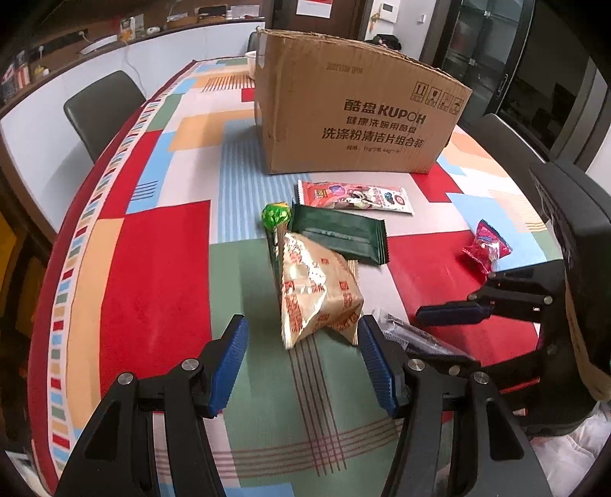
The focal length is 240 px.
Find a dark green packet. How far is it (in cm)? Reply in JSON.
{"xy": [359, 237], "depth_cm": 20.0}
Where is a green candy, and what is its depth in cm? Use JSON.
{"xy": [274, 214], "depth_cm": 18.4}
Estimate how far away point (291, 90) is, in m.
0.161
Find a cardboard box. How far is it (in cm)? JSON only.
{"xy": [336, 104], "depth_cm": 18.0}
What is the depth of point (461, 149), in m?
0.403
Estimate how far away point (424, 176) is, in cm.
29.0
